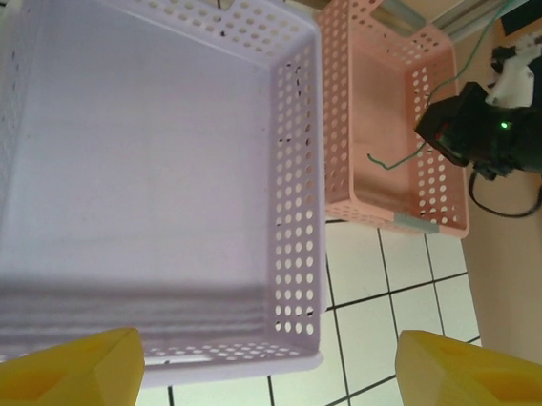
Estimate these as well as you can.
- Relative to my fingertips, how far to the side is the purple basket at pixel (x=294, y=170)?
- Right 2.7 cm
- How far back from the lens is the purple basket at pixel (x=294, y=170)?
- 38.1 cm
